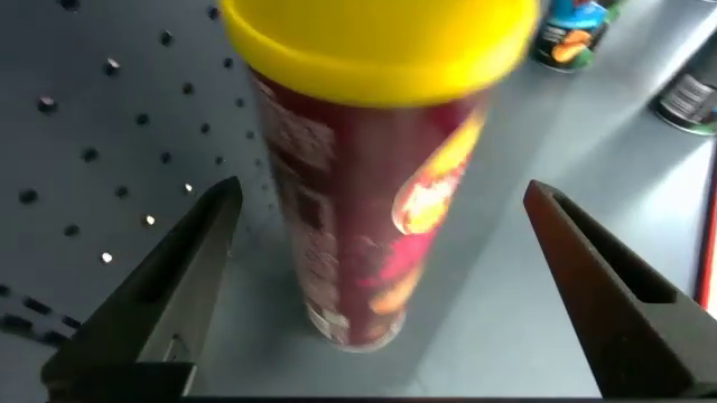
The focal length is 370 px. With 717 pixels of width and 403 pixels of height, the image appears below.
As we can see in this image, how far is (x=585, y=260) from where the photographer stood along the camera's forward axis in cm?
9.6

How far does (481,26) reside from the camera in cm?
7.4

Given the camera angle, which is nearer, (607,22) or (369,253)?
(369,253)

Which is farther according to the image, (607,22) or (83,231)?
(607,22)

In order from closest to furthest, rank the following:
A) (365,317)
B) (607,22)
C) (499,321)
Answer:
(365,317)
(499,321)
(607,22)

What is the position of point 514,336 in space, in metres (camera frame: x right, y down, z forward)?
(0.104, 0.084, 0.244)

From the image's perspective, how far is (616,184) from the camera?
1.057ft

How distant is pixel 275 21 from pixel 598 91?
0.44m

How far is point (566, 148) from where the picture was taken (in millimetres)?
349

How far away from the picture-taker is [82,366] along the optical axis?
6.5 cm

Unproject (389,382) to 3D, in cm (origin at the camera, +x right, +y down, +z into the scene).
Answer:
(1.9, 10.7, 22.7)

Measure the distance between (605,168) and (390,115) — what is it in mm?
337

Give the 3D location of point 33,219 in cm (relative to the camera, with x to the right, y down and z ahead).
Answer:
(-12.6, 0.4, 14.0)

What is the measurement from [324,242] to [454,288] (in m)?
0.17

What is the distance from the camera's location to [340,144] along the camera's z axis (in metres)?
0.09

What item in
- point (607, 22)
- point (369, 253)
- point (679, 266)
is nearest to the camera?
point (369, 253)

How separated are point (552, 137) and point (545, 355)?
0.22 meters

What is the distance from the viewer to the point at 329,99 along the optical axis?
0.07 metres

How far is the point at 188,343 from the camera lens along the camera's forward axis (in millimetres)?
87

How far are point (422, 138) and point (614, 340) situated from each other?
0.213 feet

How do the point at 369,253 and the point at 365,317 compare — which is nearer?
the point at 369,253

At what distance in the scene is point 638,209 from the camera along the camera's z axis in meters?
0.30

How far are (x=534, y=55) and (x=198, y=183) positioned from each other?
0.39m
